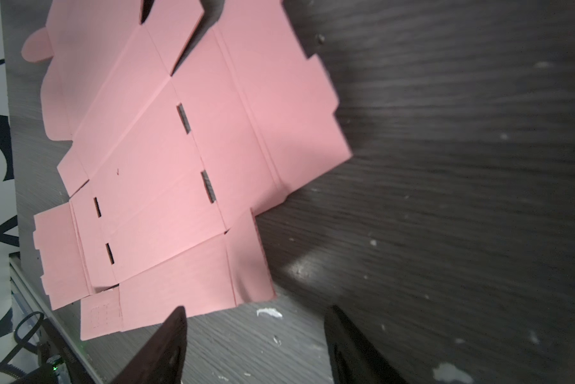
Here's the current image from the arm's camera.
Q1. to reach the pink sheet @ x=157, y=239 do the jaws go right?
A1. no

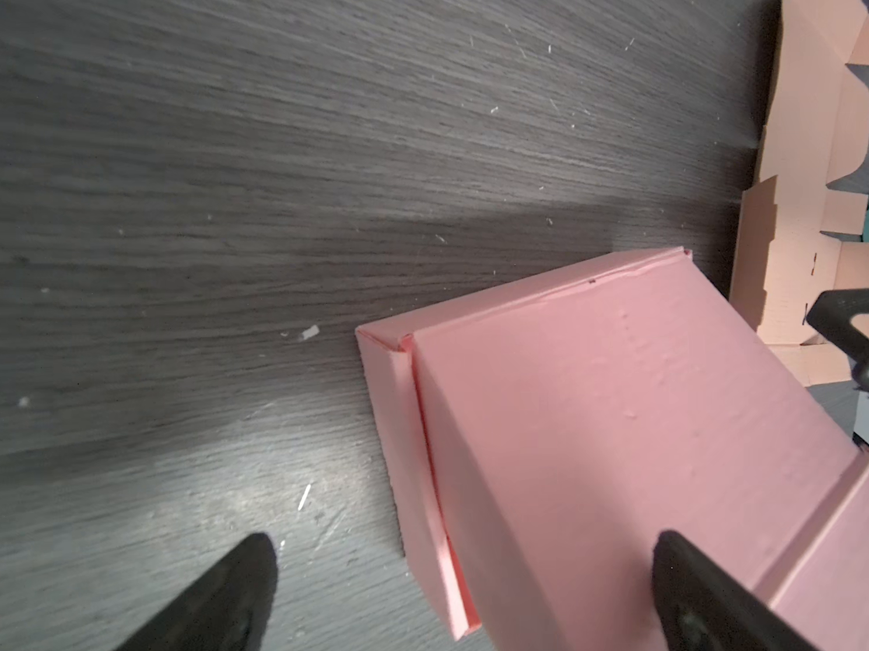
Q2. to reach the pink paper box @ x=591, y=414 do the jaws go right?
A2. yes

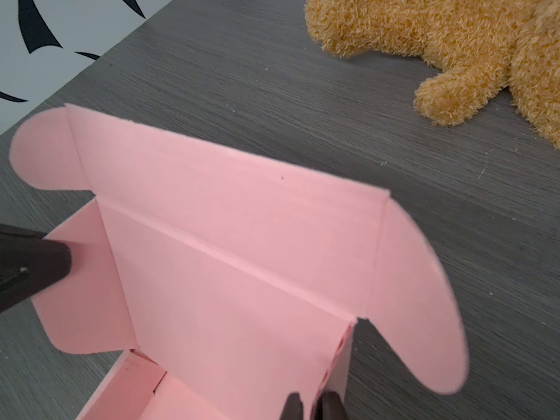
Q3. to reach the paper box @ x=237, y=254 do the jaws go right?
A3. no

